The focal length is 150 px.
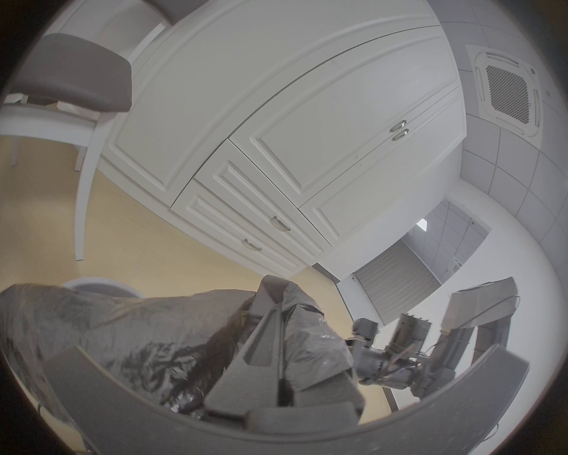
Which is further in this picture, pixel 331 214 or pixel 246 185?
pixel 331 214

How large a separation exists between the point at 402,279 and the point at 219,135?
6.83 metres

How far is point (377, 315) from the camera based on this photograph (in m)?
4.59

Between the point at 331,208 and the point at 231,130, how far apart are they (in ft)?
1.76

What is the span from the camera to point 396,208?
5.422 ft

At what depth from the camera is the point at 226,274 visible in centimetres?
69.8

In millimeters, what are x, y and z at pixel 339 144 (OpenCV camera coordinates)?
(214, -325, 526)

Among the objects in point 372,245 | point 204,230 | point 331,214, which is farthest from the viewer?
point 372,245

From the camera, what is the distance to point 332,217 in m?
0.75

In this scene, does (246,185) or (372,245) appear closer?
(246,185)

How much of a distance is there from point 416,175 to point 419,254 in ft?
19.87

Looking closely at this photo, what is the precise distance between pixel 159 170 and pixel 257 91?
1.401 ft

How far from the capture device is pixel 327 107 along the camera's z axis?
43.3 centimetres

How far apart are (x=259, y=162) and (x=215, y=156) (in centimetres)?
15.3

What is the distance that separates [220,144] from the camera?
0.44 metres

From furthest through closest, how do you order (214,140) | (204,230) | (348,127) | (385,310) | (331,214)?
(385,310), (331,214), (204,230), (348,127), (214,140)

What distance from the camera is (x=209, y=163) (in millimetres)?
466

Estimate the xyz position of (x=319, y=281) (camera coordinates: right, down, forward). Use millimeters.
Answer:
(424, 648, 1785)

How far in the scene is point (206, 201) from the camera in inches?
21.90

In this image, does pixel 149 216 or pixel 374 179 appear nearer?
pixel 149 216

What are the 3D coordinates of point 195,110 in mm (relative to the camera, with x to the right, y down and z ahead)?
(-273, -362, 359)

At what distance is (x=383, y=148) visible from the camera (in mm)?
565

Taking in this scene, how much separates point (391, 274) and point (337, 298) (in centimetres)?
480.1
